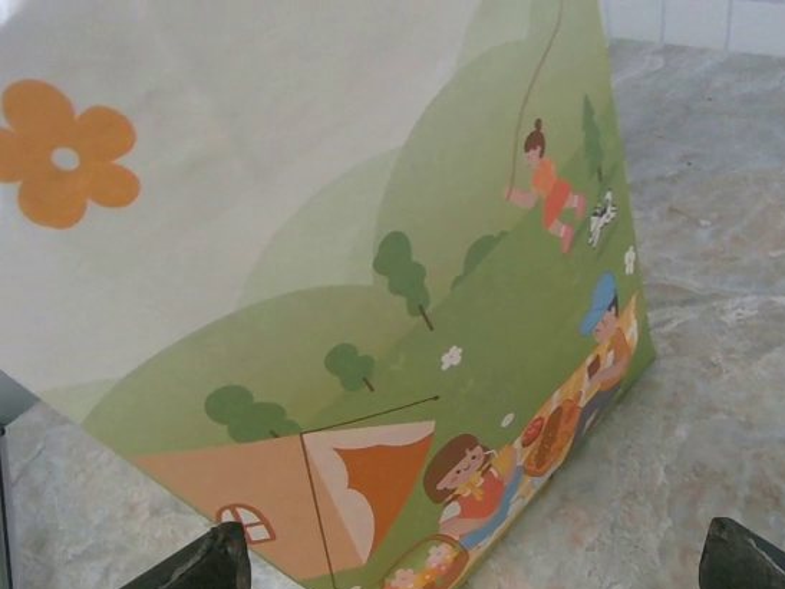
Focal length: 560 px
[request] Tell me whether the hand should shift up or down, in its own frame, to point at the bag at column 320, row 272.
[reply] Up.
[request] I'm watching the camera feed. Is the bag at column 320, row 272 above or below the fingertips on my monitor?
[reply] Above.
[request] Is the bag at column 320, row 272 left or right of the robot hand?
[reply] Left.
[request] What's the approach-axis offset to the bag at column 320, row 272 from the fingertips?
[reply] Approx. 6.1 cm.
